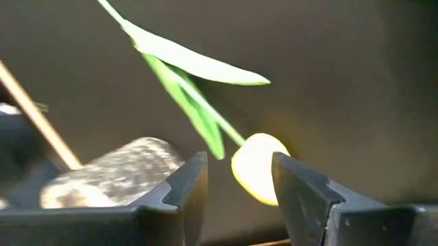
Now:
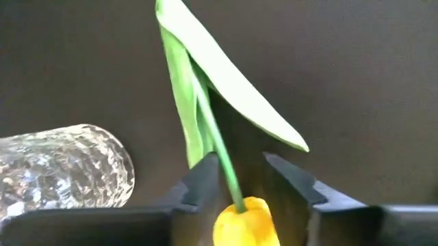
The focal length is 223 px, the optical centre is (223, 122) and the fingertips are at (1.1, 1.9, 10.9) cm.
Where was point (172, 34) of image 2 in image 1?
[148, 54]
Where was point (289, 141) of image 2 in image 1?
[250, 82]
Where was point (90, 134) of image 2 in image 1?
[150, 144]
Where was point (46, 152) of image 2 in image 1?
[126, 165]
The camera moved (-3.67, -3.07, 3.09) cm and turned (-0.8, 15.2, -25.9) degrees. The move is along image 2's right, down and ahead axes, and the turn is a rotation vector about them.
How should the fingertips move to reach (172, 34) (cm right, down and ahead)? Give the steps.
In image 1: (148, 54)
Lens distortion: small
Corrected for the turn = (148, 54) rotated by (0.8, -15.2, 25.9) degrees = (121, -1)
Parallax in x = 121 - 172 = -51 px
Pixels from centre = 121 - 223 = -102 px
Depth = (focal length × move right - pixels from centre × move ahead) / parallax = (223 × (-3.67) - (-102) × 3.09) / (-51) = (-818.41 - (-315.18)) / (-51) = -503.23 / (-51) = 9.9 cm
Right of the camera = (x - centre x) × depth / focal length = (172 - 223) × 9.9 / 223 = -2.3 cm
Down from the camera = (y - centre y) × depth / focal length = (34 - 122) × 9.9 / 223 = -3.9 cm
Offset = (right, down, depth) - fingertips = (-2.3, -3.9, 9.9) - (1.1, 1.9, 10.9) = (-3.4, -5.8, -1.0) cm
Between the fingers? no
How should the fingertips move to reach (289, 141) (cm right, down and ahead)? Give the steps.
In image 1: (250, 82)
Lens distortion: small
Corrected for the turn = (250, 82) rotated by (0.8, -15.2, 25.9) degrees = (208, 82)
Parallax in x = 208 - 289 = -81 px
Pixels from centre = 208 - 223 = -15 px
Depth = (focal length × move right - pixels from centre × move ahead) / parallax = (223 × (-3.67) - (-15) × 3.09) / (-81) = (-818.41 - (-46.35)) / (-81) = -772.06 / (-81) = 9.5 cm
Right of the camera = (x - centre x) × depth / focal length = (289 - 223) × 9.5 / 223 = 2.8 cm
Down from the camera = (y - centre y) × depth / focal length = (141 - 122) × 9.5 / 223 = 0.8 cm
Offset = (right, down, depth) - fingertips = (2.8, 0.8, 9.5) - (1.1, 1.9, 10.9) = (1.7, -1.1, -1.4) cm
Between the fingers? maybe
